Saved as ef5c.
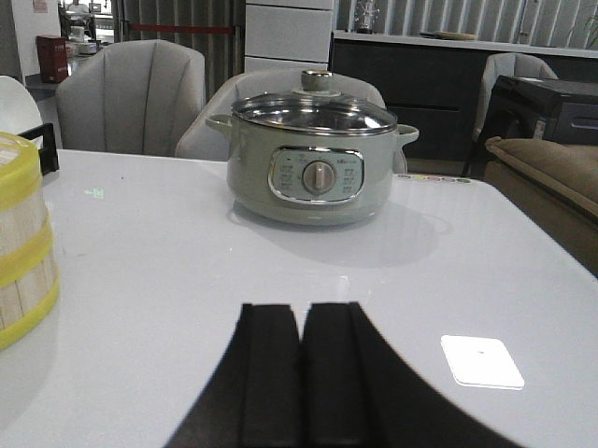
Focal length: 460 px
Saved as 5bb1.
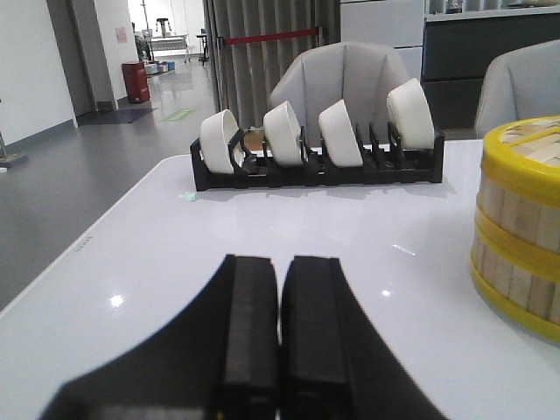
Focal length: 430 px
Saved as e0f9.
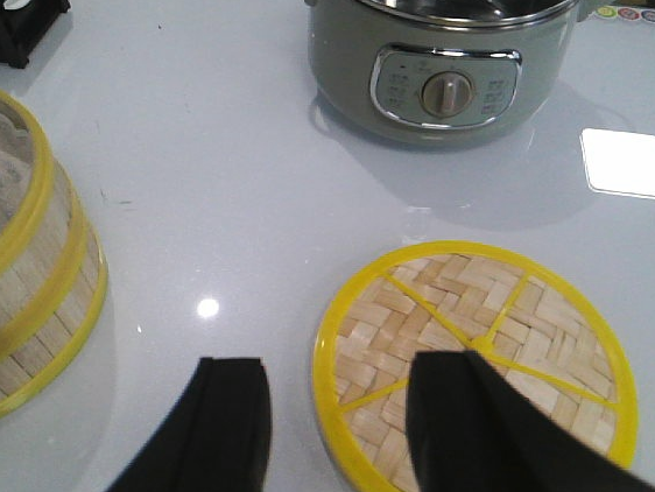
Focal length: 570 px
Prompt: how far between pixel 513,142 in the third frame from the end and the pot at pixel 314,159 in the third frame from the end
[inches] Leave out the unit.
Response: 49.8

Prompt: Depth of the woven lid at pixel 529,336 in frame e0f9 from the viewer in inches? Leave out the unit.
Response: 15.6

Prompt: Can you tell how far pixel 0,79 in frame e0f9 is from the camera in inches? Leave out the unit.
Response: 23.4

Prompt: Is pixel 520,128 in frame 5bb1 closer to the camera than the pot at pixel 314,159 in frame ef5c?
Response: yes

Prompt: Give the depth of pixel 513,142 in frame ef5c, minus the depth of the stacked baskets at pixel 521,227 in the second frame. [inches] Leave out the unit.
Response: 48.6

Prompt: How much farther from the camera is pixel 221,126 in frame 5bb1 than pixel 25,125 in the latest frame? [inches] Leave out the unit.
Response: 13.0

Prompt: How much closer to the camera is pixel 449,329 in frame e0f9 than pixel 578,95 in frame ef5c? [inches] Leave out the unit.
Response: 49.8

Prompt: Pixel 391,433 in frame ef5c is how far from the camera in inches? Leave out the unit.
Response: 2.9

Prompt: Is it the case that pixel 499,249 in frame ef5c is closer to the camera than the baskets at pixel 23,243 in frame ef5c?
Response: no

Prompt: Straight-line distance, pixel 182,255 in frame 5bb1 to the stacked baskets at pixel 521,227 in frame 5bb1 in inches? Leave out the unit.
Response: 14.3

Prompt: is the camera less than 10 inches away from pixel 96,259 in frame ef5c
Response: no

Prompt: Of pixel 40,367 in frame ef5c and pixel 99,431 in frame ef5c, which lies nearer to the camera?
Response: pixel 99,431 in frame ef5c

